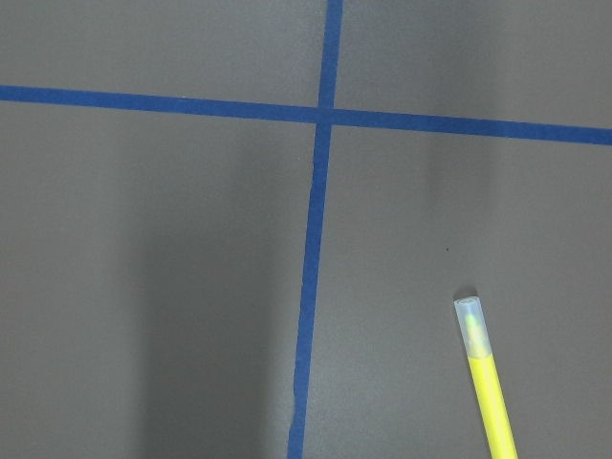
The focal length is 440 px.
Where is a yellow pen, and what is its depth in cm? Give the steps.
Pixel: (495, 421)
Opposite edges: (473, 382), (497, 376)
Apparent span = √((497 - 473)² + (382 - 376)²) = 25 px
Physical span ≈ 1.6 cm
Depth = focal length · physical span / apparent span = 440 · 1.6 / 25 = 28.2 cm
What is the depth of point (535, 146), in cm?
28.0
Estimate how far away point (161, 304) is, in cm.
29.8
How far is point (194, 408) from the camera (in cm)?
30.0
